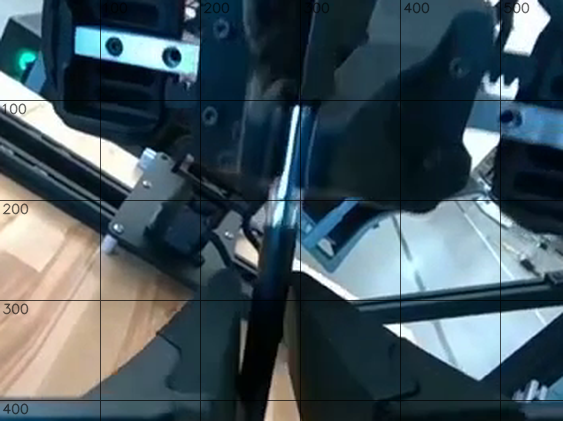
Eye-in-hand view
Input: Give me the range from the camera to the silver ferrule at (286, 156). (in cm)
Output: 9.3
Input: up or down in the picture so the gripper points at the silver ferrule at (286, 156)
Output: up
